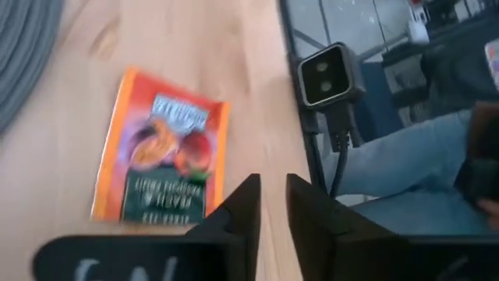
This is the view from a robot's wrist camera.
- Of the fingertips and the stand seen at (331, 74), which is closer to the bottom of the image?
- The fingertips are closer to the bottom edge than the stand seen at (331, 74).
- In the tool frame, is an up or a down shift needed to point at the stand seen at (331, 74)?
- To aim directly at the stand seen at (331, 74), the end effector must shift, in its own frame, up.
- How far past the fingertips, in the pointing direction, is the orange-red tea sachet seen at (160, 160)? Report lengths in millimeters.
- I'd say 24 millimeters.
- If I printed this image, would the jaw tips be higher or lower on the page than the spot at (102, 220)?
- The jaw tips are higher in the image.
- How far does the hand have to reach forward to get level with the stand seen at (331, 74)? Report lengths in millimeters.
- Roughly 119 millimeters ahead of the tips.
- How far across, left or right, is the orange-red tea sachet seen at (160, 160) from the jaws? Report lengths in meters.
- 0.058 meters to the left to line up with the orange-red tea sachet seen at (160, 160).
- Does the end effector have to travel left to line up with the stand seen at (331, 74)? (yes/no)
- no
